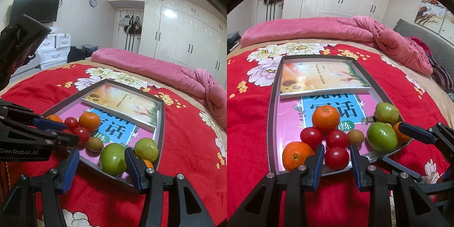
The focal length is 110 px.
The estimated distance from the big green fruit at (x=113, y=160) to the kiwi at (x=95, y=144) is 46 mm.
The estimated distance from the point at (x=22, y=87) to the point at (x=111, y=108) is 363 mm.
The estimated distance from the point at (x=49, y=90) to the point at (x=180, y=91) is 720 mm.
The estimated distance from the point at (x=137, y=163) to the point at (x=167, y=42) is 2731 mm.
